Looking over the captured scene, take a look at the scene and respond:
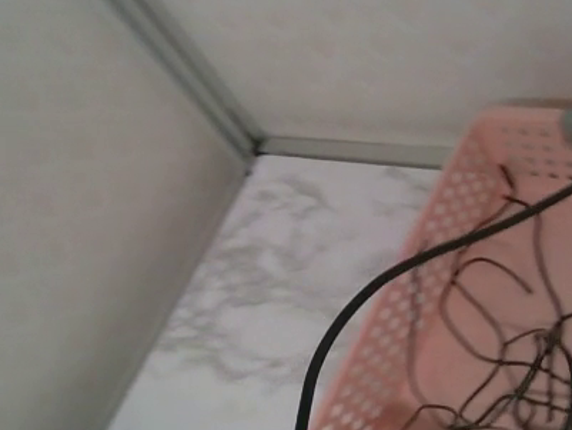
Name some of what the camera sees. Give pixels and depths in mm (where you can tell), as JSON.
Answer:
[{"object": "pink basket", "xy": [384, 366], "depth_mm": 398}, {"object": "black cable", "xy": [401, 265]}]

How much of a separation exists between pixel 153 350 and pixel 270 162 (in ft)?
0.813

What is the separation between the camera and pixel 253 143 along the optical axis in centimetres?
71.8

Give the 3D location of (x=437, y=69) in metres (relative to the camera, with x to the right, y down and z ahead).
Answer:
(0.124, -0.119, 0.469)

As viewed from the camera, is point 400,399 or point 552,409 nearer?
point 552,409

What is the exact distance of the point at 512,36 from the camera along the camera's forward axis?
1.324 ft

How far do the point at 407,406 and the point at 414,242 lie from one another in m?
0.124

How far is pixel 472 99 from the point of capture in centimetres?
48.0

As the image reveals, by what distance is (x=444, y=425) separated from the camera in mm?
389

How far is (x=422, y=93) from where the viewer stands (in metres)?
0.505

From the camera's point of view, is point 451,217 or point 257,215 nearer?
point 451,217

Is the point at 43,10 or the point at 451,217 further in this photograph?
the point at 43,10

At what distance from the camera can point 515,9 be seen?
1.259 ft

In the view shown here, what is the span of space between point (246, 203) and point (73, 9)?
0.256m

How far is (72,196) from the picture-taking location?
22.21 inches

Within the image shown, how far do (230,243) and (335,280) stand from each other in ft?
0.487

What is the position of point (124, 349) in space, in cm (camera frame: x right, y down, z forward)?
(-18.3, 15.2, 62.9)

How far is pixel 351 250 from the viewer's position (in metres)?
0.527
